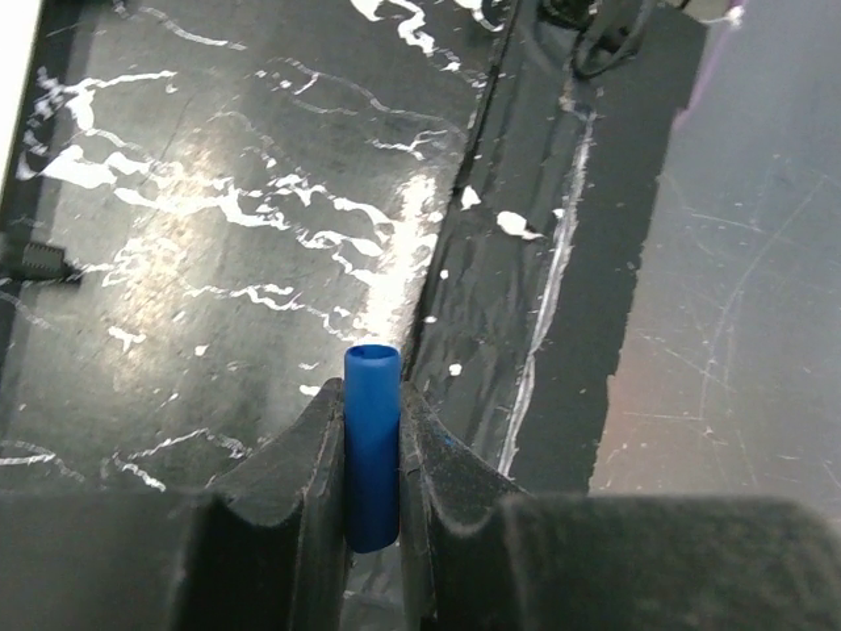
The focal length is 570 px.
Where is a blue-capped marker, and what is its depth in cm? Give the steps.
Position in the image: (372, 362)
Edges: (371, 345), (371, 551)
Apparent size = 551 − 345 = 206 px
Real size ≈ 4.2 cm
Depth = focal length × real size ÷ apparent size = 570 × 4.2 ÷ 206 = 11.6 cm
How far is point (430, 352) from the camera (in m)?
0.307
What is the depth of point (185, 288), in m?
0.278
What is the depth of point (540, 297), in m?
0.324
